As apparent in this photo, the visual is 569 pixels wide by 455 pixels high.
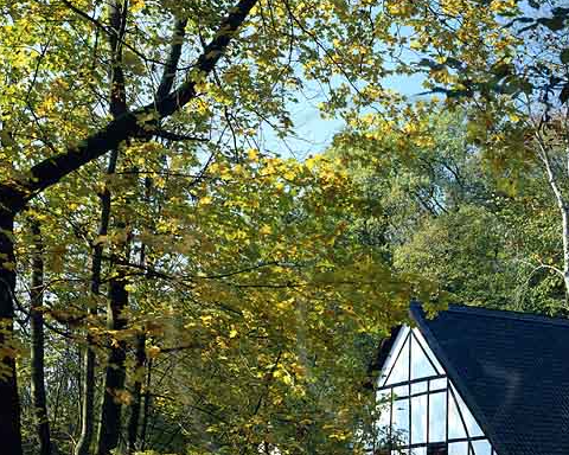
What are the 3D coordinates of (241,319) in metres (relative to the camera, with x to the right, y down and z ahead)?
(-0.43, 0.94, 9.98)

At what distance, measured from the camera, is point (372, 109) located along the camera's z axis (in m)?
10.3

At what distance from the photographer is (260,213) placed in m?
11.8

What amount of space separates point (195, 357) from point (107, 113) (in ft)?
10.4

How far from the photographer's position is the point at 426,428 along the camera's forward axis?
963 inches

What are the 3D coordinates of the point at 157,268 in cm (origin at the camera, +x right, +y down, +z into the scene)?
(-155, 52, 1225)

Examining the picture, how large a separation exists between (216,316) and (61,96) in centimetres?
275

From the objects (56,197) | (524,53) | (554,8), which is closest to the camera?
(554,8)

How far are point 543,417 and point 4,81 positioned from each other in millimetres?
15133

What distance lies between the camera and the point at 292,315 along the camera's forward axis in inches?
383

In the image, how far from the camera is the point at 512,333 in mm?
25782

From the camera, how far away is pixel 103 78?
38.9ft

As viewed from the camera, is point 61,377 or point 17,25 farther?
point 61,377

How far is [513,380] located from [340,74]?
15.8 meters

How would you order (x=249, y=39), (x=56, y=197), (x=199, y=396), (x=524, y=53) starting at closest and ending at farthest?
(x=524, y=53) → (x=249, y=39) → (x=56, y=197) → (x=199, y=396)

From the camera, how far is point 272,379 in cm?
1255

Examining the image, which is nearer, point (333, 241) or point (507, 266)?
point (333, 241)

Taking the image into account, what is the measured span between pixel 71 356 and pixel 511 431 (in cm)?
990

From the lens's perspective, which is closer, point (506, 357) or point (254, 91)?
point (254, 91)

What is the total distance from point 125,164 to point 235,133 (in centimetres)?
207

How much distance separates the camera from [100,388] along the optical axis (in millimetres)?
19324

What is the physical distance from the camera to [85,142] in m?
9.23

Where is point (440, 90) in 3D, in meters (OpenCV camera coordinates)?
(0.73, -0.63, 4.56)
